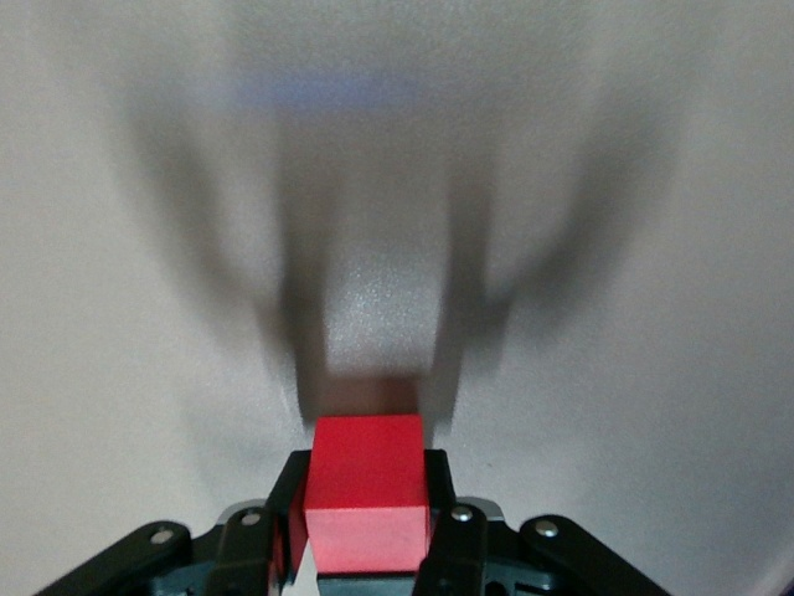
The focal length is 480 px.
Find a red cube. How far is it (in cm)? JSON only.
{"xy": [367, 509], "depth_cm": 13.3}
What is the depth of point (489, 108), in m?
0.117
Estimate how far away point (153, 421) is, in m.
0.169
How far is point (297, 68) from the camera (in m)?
0.112
